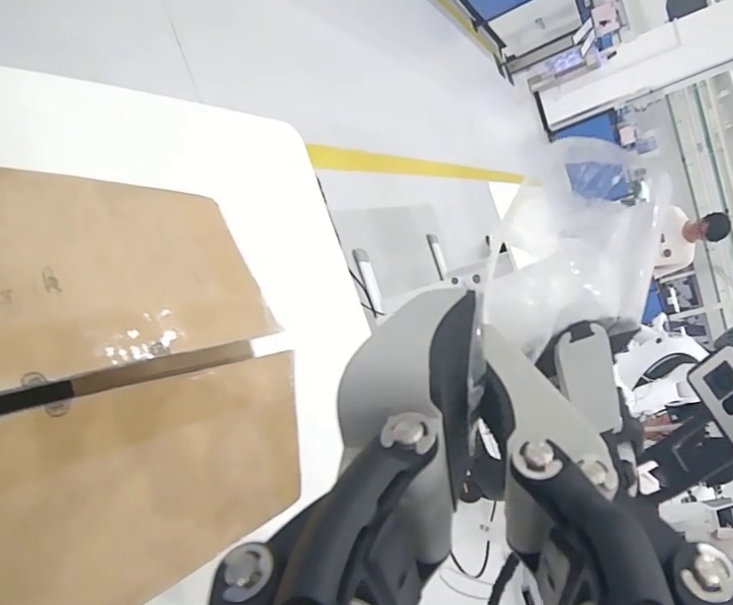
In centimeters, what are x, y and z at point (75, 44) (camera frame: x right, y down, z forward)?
(-67.3, -59.9, 125.7)

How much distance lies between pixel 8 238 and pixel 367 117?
90.84 inches

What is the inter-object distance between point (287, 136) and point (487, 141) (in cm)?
367.7

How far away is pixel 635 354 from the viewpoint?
1.713 m

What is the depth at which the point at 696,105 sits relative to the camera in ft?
18.397

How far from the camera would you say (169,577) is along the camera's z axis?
0.920 feet

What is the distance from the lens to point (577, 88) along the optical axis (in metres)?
5.534

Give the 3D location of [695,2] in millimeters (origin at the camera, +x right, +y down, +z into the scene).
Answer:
(3579, -3402, 4679)

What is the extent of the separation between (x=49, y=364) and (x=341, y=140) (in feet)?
6.652

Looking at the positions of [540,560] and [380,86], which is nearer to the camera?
[540,560]

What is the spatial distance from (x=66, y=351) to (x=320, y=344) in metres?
0.449

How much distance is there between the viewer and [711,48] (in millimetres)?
4410

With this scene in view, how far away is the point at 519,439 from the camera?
0.294ft

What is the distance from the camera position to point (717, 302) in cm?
572.2

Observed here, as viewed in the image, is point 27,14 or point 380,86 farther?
point 380,86

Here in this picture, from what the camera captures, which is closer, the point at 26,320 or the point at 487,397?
the point at 487,397

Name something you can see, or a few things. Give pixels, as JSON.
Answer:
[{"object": "bag", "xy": [591, 242]}]

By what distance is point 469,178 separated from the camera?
3.489 metres
